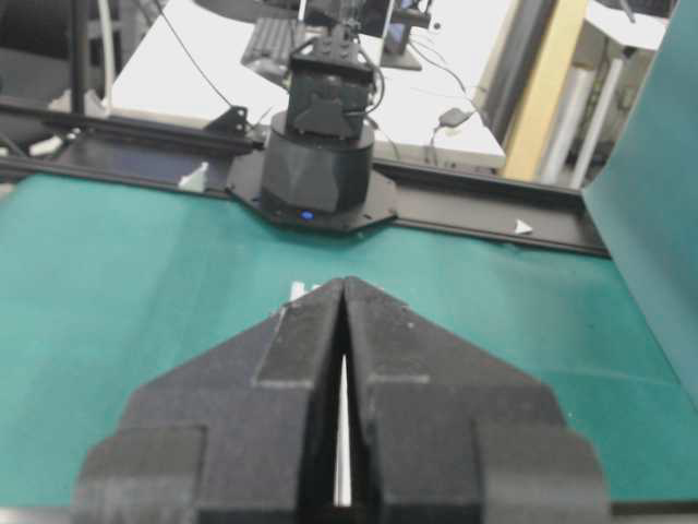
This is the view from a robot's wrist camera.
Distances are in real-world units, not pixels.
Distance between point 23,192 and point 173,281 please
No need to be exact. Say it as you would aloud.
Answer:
twenty-one centimetres
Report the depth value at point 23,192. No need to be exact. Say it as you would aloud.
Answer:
seventy-three centimetres
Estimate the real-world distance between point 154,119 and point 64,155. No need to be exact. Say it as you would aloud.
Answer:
twenty-three centimetres
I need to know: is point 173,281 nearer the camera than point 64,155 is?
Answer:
yes
